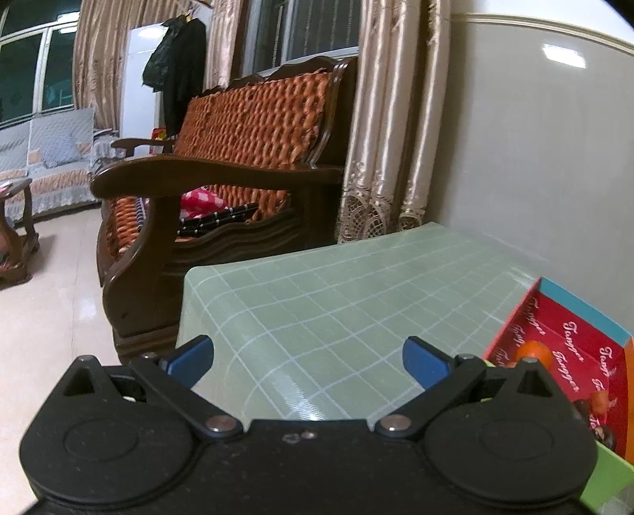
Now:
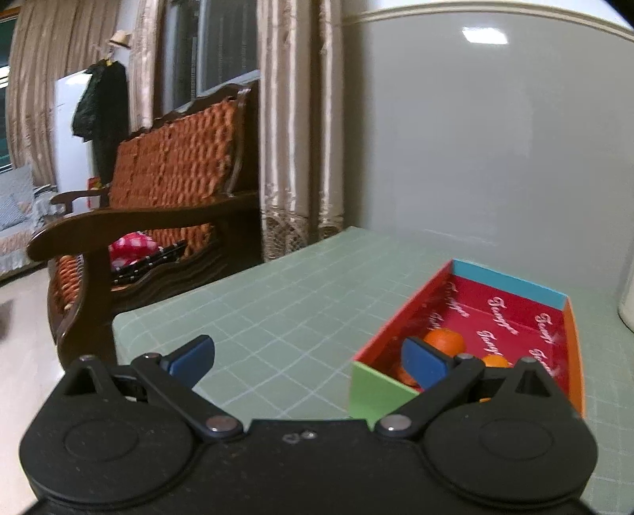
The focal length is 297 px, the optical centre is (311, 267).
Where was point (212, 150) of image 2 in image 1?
[299, 118]
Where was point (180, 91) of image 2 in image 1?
[261, 57]
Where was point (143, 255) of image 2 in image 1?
[209, 210]
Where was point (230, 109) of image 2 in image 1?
[324, 80]
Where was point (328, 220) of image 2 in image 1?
[410, 211]
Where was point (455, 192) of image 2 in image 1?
[538, 210]
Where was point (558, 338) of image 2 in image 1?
[615, 372]
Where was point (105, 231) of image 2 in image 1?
[181, 179]
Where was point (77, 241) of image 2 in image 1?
[148, 184]
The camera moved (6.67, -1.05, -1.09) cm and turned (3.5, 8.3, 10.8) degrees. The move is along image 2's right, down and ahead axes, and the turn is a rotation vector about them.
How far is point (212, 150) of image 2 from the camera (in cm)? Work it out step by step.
Match in image 1: (299, 118)
Lens distortion: too large to triangulate
Estimated depth ≈ 76.4 cm
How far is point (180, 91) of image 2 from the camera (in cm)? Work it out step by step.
Match in image 1: (261, 57)
Lens distortion: too large to triangulate
Estimated depth ≈ 139.5 cm
